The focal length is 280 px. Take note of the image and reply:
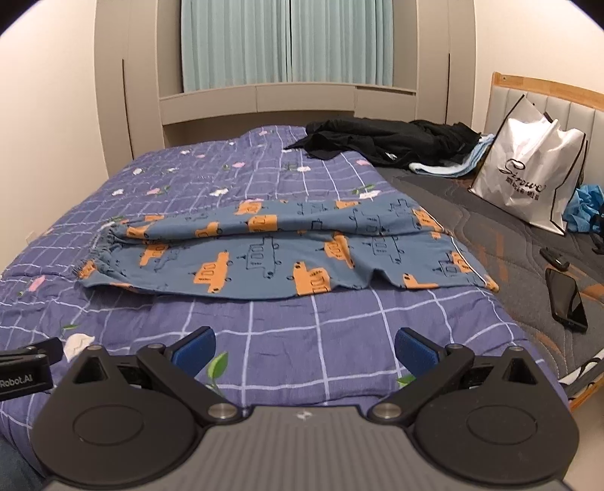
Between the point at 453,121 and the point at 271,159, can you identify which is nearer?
the point at 271,159

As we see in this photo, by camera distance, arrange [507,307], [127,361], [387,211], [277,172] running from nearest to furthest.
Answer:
[127,361]
[507,307]
[387,211]
[277,172]

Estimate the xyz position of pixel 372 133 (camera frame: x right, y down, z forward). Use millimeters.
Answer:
(259, -501, 981)

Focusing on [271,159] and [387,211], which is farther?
[271,159]

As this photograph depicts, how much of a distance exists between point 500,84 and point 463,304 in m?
1.769

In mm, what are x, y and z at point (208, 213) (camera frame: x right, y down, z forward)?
(-178, -91, 495)

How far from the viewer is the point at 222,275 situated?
0.354m

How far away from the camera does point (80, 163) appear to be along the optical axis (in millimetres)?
1373

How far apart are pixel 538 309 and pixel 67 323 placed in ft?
2.241

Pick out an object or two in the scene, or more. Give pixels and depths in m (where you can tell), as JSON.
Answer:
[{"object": "dark phone", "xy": [566, 300]}, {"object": "white paper shopping bag", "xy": [529, 181], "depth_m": 0.529}, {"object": "hemmed cuffs", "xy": [464, 264], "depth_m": 0.358}]

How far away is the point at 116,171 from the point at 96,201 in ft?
4.676

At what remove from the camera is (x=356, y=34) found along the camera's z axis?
172.1 centimetres

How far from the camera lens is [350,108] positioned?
1.724 metres

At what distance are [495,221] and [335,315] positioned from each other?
21.39 inches

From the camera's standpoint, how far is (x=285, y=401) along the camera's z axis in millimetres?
202

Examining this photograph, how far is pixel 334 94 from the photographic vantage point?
5.453 ft

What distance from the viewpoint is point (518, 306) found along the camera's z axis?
32.3cm

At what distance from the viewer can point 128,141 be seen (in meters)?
1.631
